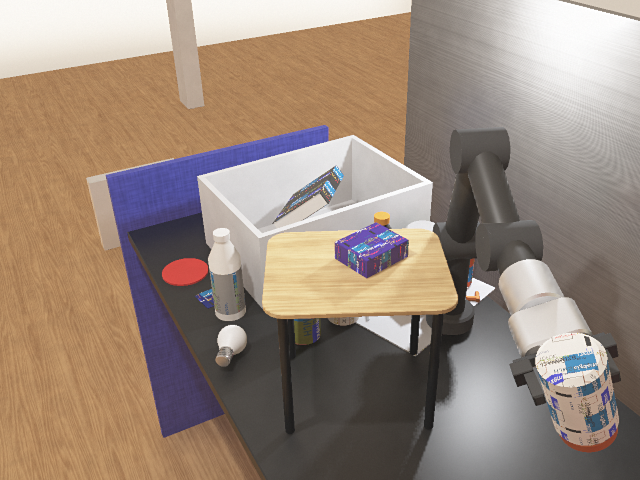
[INFO] the bottle at (x=226, y=277) depth from viewpoint: 1.23 m.
[INFO] camera-to-jar at (x=579, y=391) distance: 0.66 m.
[INFO] foreground pick, the surface at (x=398, y=33) vs the coaster at (x=185, y=272): The coaster at (x=185, y=272).
[INFO] the bulb at (x=230, y=344) z-depth: 1.16 m.
[INFO] the surface at (x=599, y=292) depth estimate: 1.37 m.
[INFO] the surface at (x=362, y=114) to the surface at (x=160, y=187) depth separation: 2.58 m.
